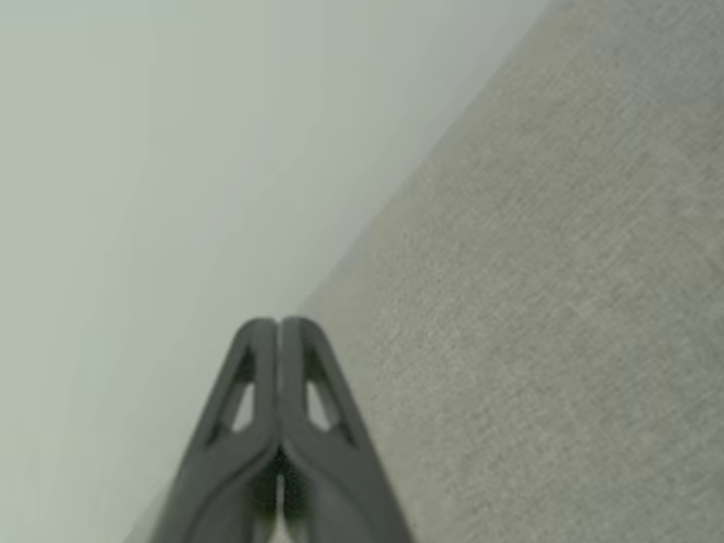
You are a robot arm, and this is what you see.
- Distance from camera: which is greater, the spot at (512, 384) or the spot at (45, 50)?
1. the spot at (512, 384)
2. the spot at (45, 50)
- 2
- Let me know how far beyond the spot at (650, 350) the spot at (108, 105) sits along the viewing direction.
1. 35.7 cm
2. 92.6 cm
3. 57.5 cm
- 1
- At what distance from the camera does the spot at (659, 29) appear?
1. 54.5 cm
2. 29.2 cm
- 2
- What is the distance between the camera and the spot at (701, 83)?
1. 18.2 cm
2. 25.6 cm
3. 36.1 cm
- 2
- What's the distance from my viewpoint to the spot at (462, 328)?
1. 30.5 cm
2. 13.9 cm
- 1
